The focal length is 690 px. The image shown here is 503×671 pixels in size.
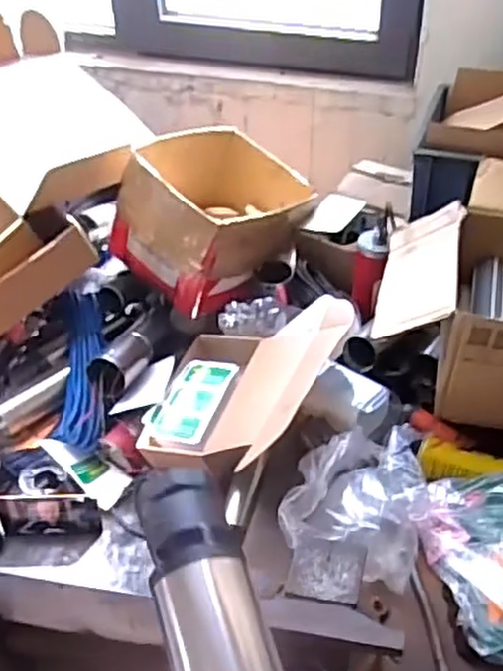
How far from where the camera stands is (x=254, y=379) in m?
1.176

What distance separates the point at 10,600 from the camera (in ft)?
4.836

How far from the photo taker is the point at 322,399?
46.87 inches

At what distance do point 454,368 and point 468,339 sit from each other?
0.064 meters

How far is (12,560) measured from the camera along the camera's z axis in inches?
45.28

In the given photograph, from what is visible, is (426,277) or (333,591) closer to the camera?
(333,591)

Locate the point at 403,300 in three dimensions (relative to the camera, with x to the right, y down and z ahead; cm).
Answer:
(23.2, -4.5, 105.4)

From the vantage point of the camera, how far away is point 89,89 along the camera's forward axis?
1.648 m

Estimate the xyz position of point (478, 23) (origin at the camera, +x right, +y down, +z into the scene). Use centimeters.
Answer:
(47.4, -61.1, 153.9)

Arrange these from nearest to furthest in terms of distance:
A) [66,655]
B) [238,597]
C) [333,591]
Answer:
1. [238,597]
2. [333,591]
3. [66,655]

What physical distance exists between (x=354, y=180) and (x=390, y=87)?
0.911ft

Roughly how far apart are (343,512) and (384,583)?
121mm

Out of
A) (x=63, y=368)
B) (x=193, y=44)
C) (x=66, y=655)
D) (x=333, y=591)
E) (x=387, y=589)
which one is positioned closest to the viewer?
(x=333, y=591)

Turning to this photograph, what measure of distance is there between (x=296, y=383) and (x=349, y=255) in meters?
0.361

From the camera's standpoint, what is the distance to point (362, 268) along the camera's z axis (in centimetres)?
130.2

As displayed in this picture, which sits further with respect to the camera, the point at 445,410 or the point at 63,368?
the point at 63,368

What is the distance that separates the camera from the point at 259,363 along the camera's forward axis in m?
1.197

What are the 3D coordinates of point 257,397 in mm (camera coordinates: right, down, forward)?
(13, 108, 1131)

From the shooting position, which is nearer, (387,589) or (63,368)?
(387,589)

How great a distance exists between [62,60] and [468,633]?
1409 mm

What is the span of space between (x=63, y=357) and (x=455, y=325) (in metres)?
0.759

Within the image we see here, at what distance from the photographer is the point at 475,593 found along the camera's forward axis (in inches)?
33.74

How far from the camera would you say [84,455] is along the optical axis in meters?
1.263
